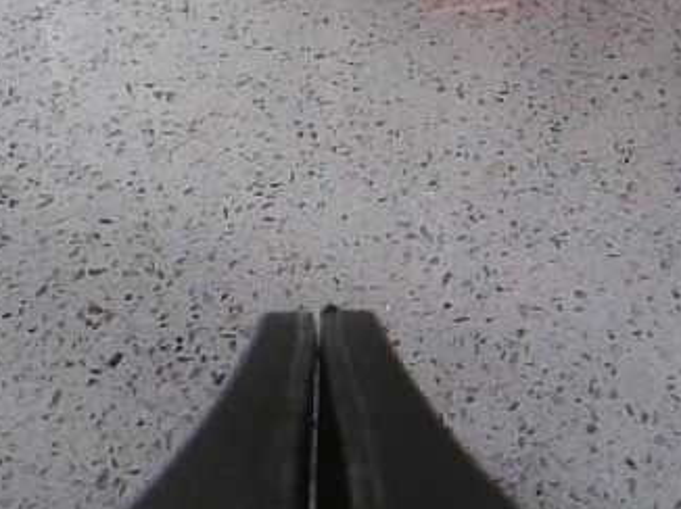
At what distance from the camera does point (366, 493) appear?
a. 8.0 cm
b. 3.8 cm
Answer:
a
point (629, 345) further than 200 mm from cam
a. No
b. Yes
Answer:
b
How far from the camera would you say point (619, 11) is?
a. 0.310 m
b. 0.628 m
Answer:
a
